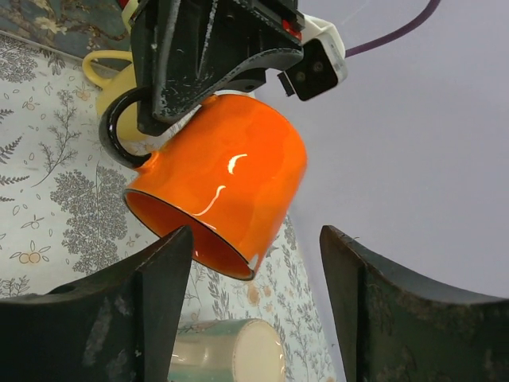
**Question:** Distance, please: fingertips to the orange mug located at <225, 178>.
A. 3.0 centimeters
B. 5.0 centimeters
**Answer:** A

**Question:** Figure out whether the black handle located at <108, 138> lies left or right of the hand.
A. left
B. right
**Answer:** A

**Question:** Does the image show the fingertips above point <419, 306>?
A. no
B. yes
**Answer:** B

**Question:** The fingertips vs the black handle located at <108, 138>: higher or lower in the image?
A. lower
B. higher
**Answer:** A

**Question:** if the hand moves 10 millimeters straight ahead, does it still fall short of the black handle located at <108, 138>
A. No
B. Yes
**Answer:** B

